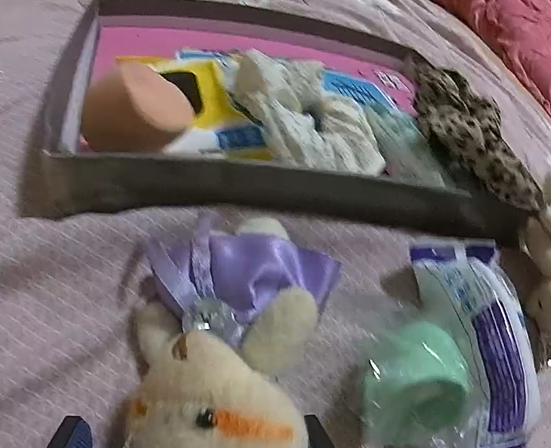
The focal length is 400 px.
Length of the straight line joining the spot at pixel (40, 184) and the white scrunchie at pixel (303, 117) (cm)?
around 12.1 cm
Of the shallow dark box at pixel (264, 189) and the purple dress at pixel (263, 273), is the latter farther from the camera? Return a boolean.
false
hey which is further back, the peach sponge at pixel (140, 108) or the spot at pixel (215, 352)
the peach sponge at pixel (140, 108)
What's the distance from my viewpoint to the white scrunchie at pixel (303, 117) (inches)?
around 7.2 in
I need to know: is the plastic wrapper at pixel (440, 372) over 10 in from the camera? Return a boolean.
false
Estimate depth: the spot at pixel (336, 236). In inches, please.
around 7.0 in
